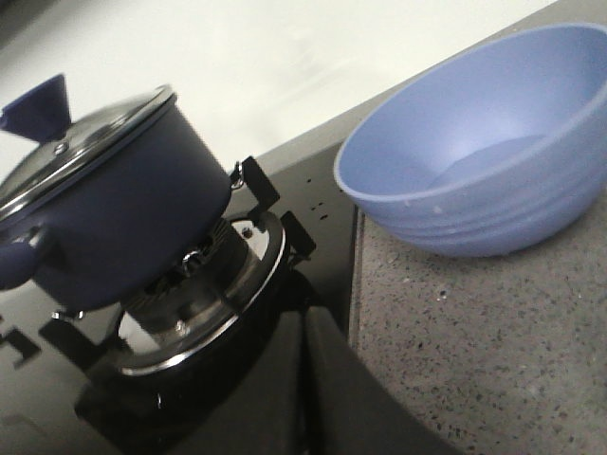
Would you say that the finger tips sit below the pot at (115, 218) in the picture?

yes

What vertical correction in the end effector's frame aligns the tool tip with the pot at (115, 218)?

3.0 centimetres down

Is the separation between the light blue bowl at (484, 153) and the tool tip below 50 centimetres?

yes

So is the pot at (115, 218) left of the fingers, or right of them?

left

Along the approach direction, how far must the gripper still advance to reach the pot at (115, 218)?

about 17.1 centimetres

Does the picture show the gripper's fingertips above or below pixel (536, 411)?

above

